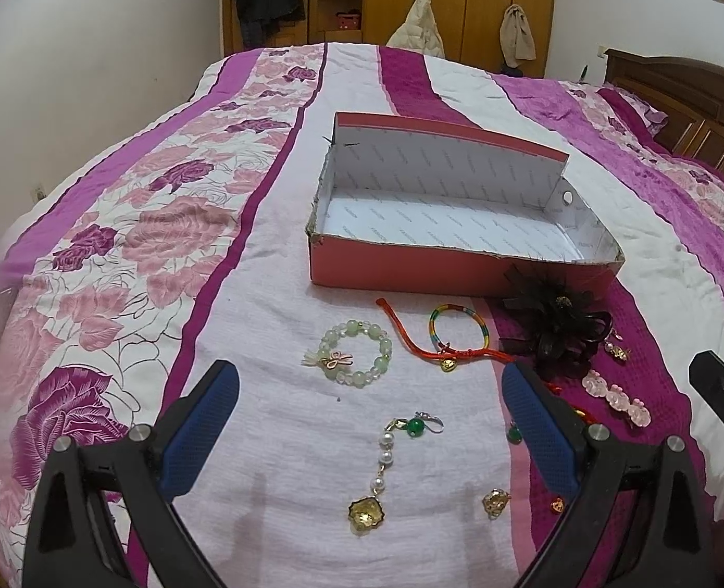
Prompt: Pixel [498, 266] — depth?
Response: 0.206 metres

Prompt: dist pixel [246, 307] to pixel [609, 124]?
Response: 1.495 metres

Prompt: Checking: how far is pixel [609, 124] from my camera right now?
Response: 0.899 metres

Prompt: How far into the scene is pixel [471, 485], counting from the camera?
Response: 0.139 metres

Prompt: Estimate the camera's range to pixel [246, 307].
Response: 0.214 metres

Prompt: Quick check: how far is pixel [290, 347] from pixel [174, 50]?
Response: 2.621 metres

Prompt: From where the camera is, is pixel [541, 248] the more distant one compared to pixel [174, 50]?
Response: no

